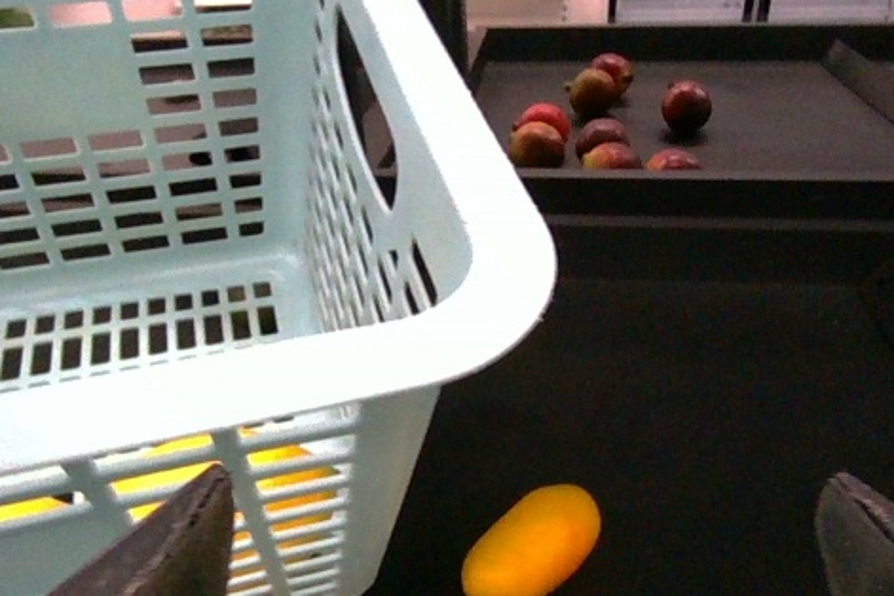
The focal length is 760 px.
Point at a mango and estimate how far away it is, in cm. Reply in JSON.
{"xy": [541, 541], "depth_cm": 51.7}
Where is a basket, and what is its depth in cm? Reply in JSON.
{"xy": [141, 270], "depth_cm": 39.7}
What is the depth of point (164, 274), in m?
0.401
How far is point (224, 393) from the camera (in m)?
0.132
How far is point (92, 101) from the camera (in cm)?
34.0
